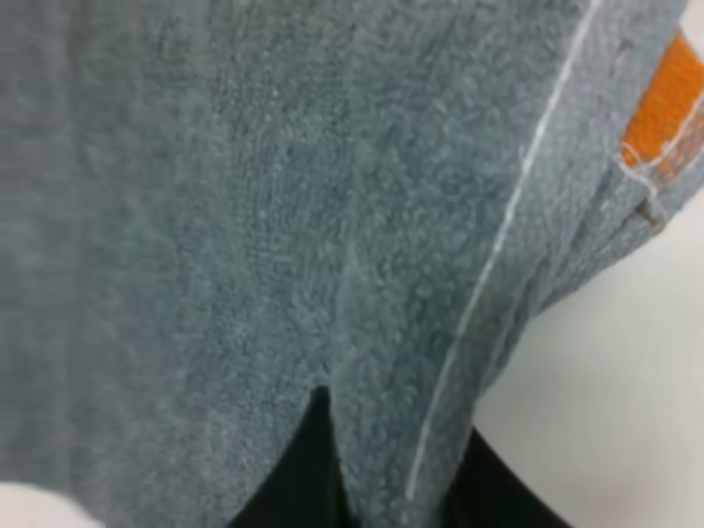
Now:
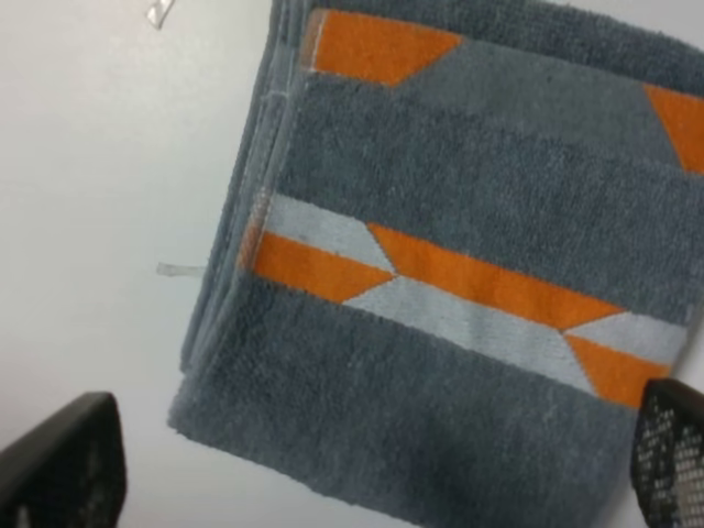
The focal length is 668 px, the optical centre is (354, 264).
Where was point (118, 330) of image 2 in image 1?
out of view
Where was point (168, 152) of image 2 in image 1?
out of view
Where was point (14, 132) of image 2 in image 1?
out of view
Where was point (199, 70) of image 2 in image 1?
out of view
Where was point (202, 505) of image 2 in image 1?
out of view
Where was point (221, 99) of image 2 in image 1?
out of view
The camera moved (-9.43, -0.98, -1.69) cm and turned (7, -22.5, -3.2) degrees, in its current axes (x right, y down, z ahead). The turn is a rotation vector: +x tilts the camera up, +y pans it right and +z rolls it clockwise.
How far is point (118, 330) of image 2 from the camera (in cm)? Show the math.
Match in image 1: out of view, so can't triangulate
Depth by eye ≈ 27.7 cm
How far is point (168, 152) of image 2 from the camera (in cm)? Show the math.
Match in image 1: out of view, so can't triangulate
Depth by eye ≈ 26.8 cm
